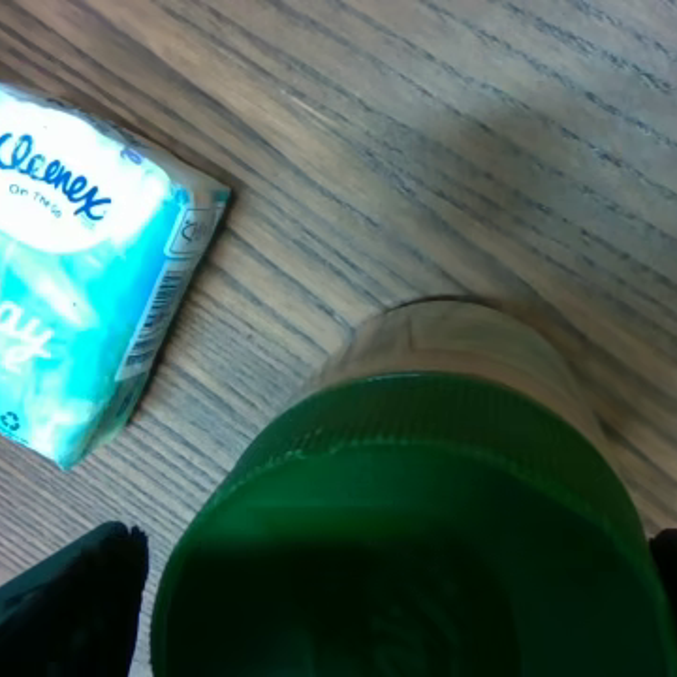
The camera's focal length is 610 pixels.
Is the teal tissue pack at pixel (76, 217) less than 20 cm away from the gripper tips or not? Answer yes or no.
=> yes
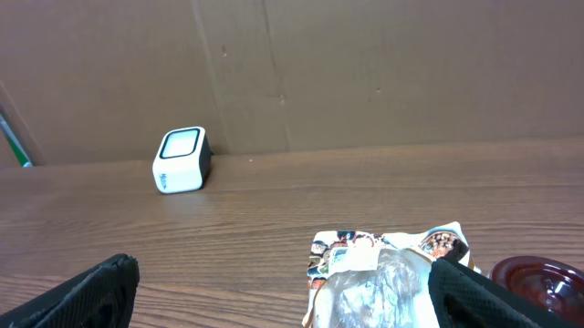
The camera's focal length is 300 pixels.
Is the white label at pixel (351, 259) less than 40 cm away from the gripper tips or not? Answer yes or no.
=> yes
